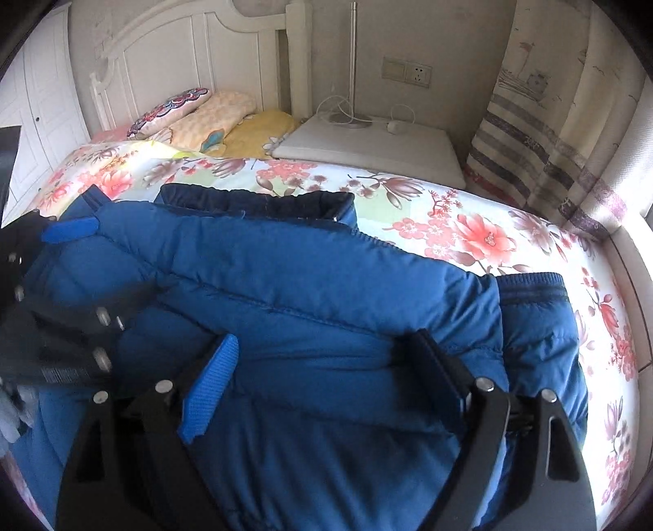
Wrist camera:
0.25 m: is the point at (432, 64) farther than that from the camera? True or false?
true
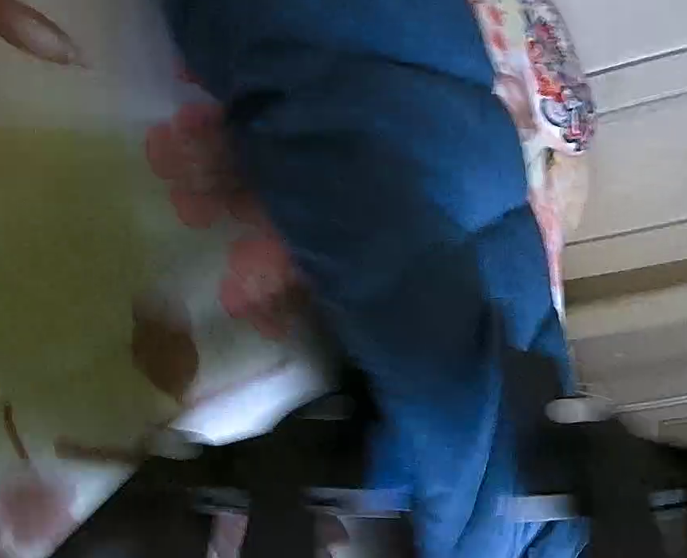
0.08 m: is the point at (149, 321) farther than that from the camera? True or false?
true
